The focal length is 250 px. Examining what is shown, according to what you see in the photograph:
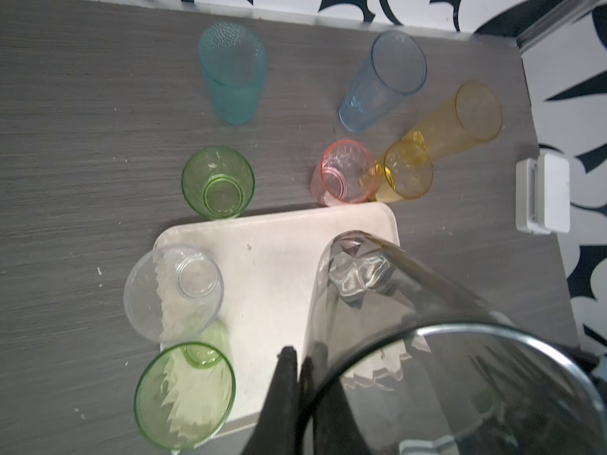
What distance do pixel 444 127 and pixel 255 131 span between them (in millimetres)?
283

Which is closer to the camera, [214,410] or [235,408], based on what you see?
[214,410]

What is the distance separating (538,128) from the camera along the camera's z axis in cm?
61.3

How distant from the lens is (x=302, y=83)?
1.432ft

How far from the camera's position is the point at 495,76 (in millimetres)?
560

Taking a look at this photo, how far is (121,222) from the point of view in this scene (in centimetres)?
34.7

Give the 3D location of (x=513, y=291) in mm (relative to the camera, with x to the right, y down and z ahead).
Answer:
(418, 119, 515)

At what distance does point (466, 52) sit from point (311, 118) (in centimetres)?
39.8

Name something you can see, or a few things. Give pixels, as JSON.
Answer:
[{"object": "smoke grey glass", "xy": [423, 314]}]

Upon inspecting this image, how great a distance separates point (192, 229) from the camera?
362 millimetres

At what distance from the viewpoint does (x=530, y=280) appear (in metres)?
0.529

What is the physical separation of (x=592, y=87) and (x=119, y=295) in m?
0.930

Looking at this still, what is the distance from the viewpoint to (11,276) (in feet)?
1.023

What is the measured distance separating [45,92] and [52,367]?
1.108ft

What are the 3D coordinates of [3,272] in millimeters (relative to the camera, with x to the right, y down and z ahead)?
(-369, 51, 310)

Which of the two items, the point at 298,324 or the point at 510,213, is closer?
the point at 298,324

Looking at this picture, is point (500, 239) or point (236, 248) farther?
point (500, 239)

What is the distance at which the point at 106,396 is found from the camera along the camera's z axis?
1.077 feet
